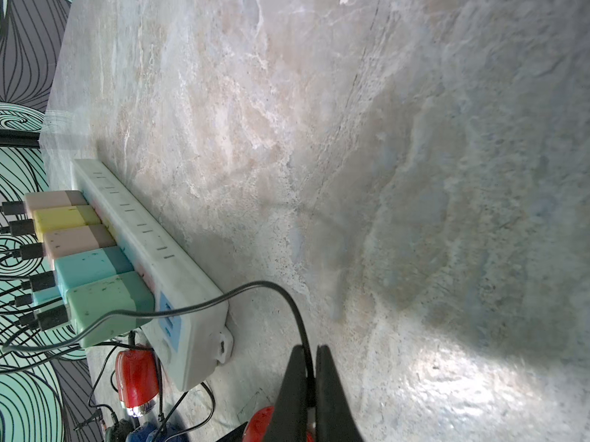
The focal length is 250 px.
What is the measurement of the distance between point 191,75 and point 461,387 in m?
0.238

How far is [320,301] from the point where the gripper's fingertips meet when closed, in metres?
0.043

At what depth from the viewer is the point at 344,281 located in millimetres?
125

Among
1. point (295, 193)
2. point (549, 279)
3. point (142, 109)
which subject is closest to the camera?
point (549, 279)

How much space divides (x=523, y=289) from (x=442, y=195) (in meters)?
0.039

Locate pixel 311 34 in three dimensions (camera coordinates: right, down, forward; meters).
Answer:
(0.009, -0.086, 0.121)

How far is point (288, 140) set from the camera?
0.138m

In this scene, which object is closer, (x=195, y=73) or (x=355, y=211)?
(x=355, y=211)

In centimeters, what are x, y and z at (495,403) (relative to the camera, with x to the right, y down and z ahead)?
(7.5, 6.4, 9.0)

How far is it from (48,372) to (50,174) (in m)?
0.423

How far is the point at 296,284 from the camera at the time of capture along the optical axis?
0.482ft

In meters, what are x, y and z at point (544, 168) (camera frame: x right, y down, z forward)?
(0.079, -0.015, 0.074)

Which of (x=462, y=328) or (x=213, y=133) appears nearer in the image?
(x=462, y=328)

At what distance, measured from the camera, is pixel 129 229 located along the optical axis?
0.229 meters

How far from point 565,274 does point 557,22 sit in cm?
7.1

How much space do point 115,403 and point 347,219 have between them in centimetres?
58.0

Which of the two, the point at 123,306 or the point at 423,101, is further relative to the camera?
the point at 123,306

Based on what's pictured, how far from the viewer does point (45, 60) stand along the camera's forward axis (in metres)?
0.454

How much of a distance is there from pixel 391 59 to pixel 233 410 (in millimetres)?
248

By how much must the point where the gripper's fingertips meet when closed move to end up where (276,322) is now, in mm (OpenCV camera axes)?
(-17, 11, 66)

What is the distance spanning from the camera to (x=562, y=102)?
7.0 cm

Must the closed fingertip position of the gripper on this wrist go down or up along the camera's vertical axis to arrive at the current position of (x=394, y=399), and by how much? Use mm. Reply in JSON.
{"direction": "down", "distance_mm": 29}

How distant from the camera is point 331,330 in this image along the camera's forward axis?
135 millimetres

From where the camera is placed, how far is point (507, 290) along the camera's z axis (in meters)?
0.084

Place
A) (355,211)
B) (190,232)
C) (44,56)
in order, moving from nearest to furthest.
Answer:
1. (355,211)
2. (190,232)
3. (44,56)

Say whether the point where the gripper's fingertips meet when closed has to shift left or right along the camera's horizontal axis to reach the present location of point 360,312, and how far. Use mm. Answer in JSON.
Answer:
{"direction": "right", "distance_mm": 28}

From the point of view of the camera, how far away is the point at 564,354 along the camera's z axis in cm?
7.6
